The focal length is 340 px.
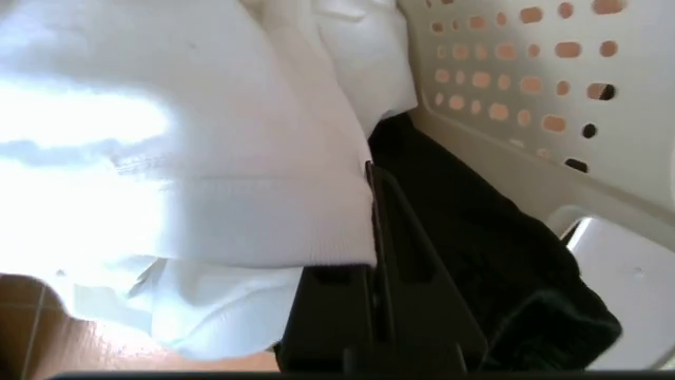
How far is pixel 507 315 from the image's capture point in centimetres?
24.1

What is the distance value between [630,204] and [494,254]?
0.123m

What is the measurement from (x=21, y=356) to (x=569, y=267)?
67.5cm

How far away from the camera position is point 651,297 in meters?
0.268

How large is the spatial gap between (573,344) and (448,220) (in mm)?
124

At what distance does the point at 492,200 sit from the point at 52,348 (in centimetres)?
61.5

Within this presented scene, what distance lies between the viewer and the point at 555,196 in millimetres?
318

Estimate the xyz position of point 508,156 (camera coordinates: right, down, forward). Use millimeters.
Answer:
(190, -36, 365)

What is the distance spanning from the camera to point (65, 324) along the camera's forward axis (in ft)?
1.582

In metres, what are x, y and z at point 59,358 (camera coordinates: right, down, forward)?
(-0.399, 0.245, 0.489)

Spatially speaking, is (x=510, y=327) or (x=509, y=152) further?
(x=509, y=152)

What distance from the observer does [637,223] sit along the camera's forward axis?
266mm

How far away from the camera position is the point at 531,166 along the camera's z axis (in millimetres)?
342

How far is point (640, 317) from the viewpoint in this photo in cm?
27.3

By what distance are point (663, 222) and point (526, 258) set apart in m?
0.109

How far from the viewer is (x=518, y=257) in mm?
256

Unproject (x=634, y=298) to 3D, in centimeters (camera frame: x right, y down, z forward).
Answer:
(24.6, 8.8, 27.3)

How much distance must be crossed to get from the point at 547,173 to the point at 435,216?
131 millimetres

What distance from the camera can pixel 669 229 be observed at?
9.91 inches
